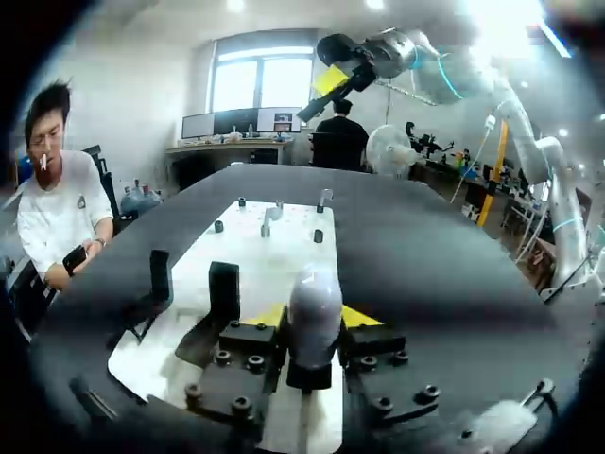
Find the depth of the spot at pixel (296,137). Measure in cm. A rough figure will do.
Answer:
248 centimetres
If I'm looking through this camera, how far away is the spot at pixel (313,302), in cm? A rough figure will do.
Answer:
8 centimetres
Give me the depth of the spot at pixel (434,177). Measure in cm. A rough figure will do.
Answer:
123 centimetres
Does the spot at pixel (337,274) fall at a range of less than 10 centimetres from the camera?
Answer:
No
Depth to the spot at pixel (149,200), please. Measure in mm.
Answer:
1354 millimetres
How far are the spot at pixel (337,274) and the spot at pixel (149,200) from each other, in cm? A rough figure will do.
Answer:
192 centimetres
